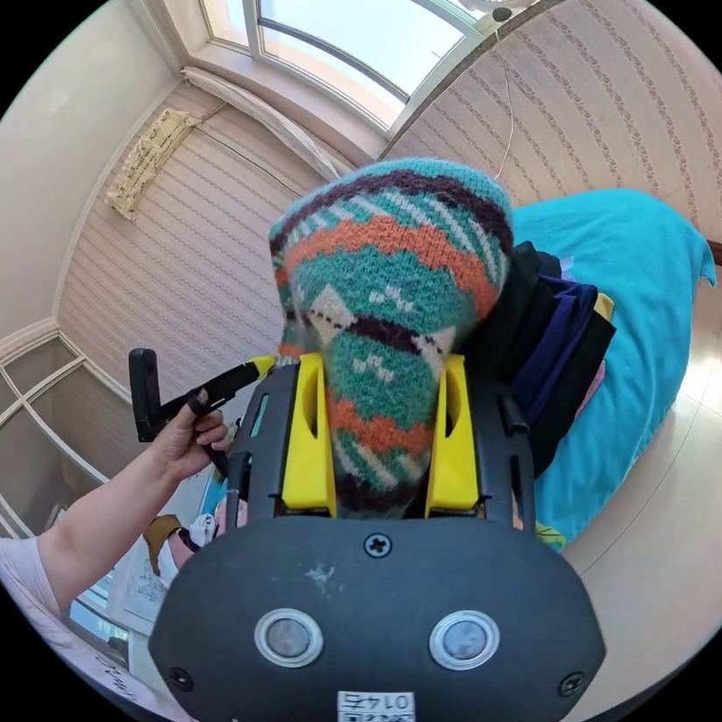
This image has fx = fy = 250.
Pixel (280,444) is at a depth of 7.5 centimetres.
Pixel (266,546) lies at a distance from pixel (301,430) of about 3.9 centimetres.
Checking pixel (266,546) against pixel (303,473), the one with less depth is pixel (266,546).
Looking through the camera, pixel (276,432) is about 7.9 centimetres away.
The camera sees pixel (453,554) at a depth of 4.2 centimetres.
